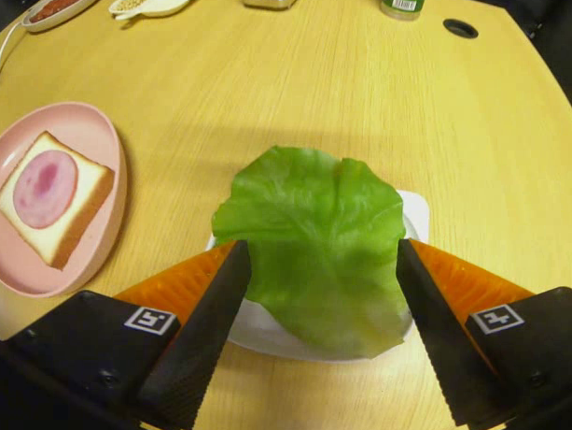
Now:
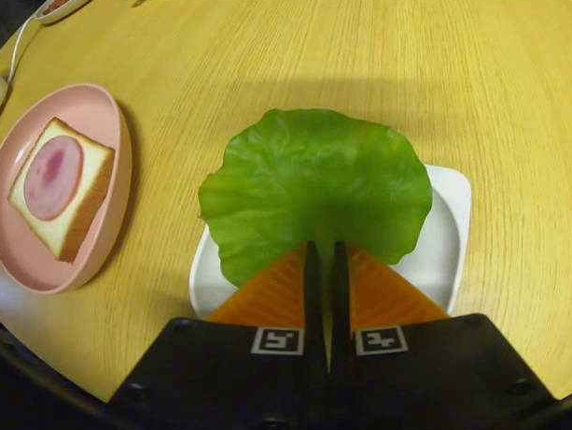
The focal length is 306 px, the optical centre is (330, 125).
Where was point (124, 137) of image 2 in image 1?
[121, 159]
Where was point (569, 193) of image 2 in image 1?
[510, 221]
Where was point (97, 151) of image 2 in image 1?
[93, 169]
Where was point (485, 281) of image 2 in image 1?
hidden
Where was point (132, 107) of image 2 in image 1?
[124, 129]
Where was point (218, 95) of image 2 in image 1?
[206, 127]
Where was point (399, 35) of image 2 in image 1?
[367, 83]
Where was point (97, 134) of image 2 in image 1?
[92, 152]
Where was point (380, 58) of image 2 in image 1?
[349, 103]
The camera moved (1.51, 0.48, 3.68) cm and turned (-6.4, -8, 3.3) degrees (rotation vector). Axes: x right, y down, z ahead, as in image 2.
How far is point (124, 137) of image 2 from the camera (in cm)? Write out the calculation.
Match in image 1: (121, 159)
Lens distortion: too large to triangulate
Estimated depth ≈ 17.6 cm
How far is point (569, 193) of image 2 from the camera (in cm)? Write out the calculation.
Match in image 1: (510, 221)
Lens distortion: too large to triangulate
Estimated depth ≈ 16.8 cm
